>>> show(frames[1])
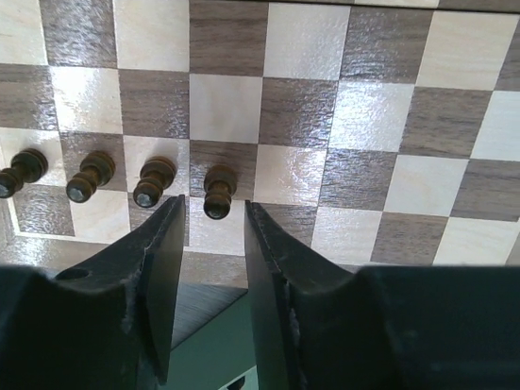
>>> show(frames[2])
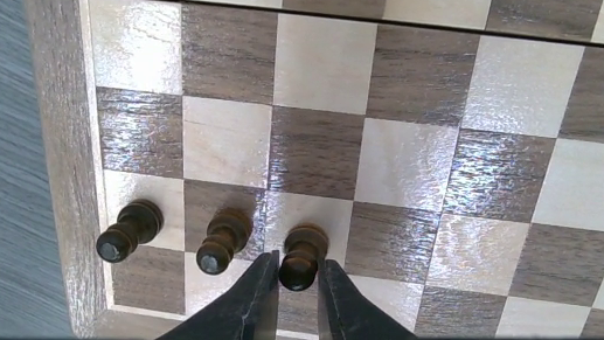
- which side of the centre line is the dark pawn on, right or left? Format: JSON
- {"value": "left"}
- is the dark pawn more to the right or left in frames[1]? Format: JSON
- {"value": "left"}
